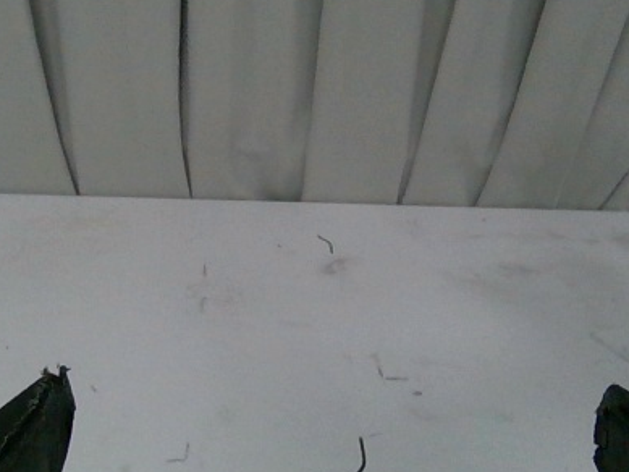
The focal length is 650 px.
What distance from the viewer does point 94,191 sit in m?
0.682

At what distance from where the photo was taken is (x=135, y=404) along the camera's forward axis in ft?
1.424

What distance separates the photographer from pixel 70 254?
0.587 metres

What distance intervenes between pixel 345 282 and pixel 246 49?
23.4cm

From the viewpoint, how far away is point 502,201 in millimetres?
724

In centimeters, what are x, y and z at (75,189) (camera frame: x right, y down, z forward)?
(-25.8, -5.0, 67.9)

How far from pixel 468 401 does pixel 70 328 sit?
309 mm

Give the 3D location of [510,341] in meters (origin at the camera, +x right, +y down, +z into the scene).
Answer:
(0.157, 0.086, 0.532)

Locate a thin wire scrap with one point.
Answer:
(359, 471)

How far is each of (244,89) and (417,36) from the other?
169mm

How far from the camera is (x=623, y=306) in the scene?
0.588m

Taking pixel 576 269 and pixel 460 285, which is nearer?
pixel 460 285

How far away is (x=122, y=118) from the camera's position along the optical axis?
2.054 feet

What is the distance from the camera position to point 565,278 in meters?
0.619

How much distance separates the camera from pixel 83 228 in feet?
2.062

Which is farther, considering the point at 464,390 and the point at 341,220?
the point at 341,220

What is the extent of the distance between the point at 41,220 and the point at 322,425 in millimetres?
375

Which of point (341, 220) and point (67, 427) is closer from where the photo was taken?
point (67, 427)
